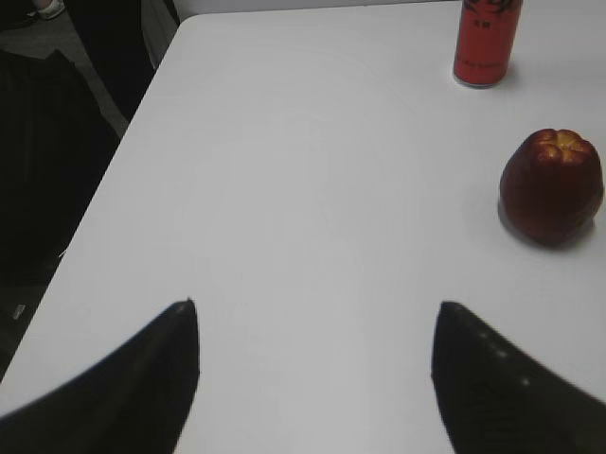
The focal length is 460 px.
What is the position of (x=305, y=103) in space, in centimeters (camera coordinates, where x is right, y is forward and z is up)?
(0.2, 49.9, 11.6)

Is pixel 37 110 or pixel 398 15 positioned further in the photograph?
pixel 37 110

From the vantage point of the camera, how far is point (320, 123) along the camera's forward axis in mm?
476

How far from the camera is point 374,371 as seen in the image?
12.62 inches

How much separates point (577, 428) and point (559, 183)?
0.289 metres

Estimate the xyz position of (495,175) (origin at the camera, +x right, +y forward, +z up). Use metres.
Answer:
(0.170, 0.412, 0.032)

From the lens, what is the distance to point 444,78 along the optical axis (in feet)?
1.646

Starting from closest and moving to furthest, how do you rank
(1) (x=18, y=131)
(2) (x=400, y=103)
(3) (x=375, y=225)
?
(3) (x=375, y=225) < (2) (x=400, y=103) < (1) (x=18, y=131)

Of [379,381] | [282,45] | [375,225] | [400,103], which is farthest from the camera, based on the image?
[282,45]

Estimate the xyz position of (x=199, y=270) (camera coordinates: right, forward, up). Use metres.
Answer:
(-0.085, 0.380, -0.049)

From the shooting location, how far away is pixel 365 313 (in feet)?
1.131

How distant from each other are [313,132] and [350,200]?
9.7 centimetres

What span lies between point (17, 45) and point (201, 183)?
2.051m

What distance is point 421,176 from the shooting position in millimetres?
419

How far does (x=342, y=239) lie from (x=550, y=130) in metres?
0.172

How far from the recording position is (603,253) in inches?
14.02

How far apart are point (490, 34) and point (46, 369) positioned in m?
0.467

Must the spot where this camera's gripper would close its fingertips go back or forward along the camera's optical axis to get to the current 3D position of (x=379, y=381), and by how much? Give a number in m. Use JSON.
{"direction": "forward", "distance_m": 0.197}

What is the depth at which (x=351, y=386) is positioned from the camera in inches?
12.44

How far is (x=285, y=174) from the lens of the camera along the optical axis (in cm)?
43.7

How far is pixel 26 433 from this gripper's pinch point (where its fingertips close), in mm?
69

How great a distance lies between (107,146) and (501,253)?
0.877 meters

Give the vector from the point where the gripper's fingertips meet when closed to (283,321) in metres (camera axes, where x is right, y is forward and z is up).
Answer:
(-0.017, 0.227, -0.046)

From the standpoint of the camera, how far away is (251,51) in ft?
1.874

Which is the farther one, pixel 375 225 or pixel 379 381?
pixel 375 225

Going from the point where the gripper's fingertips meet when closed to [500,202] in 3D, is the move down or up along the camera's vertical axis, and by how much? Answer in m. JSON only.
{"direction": "up", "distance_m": 0.042}
